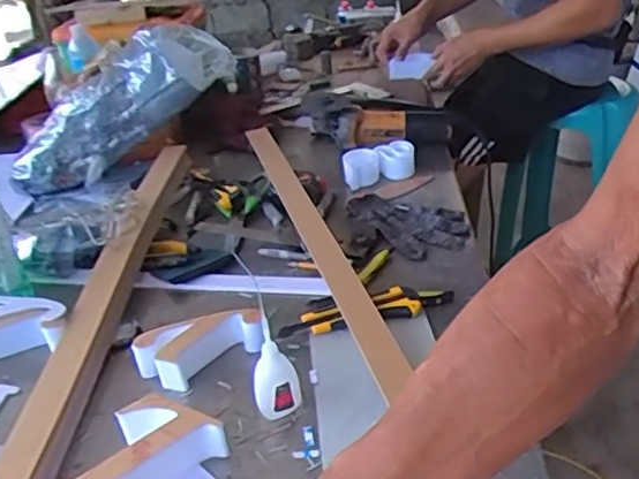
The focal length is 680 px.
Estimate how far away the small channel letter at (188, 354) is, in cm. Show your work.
Endpoints: (137, 368), (263, 335)
Physical size ≈ 14.4 cm
Size in the image = √((263 − 137)² + (368 − 335)²) = 130 px
Distance = focal length × physical size / size in the image = 680 × 14.4 / 130 = 75.3 cm
